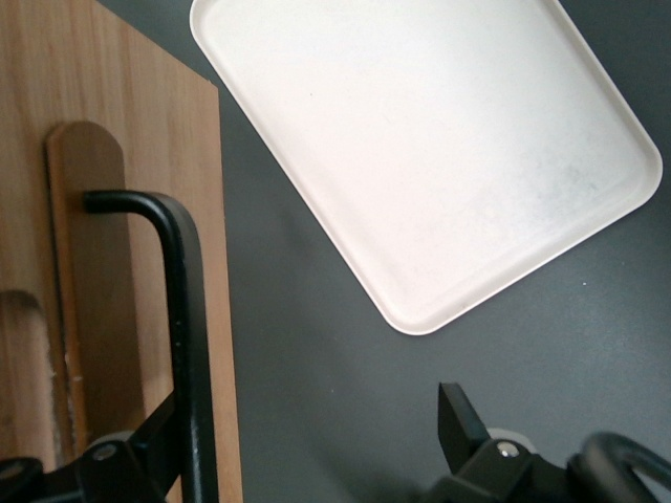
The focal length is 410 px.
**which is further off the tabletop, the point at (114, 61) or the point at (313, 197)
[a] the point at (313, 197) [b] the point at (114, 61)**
b

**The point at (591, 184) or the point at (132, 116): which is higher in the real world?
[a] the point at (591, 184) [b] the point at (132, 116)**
b

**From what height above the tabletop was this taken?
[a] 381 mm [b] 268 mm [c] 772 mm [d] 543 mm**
a

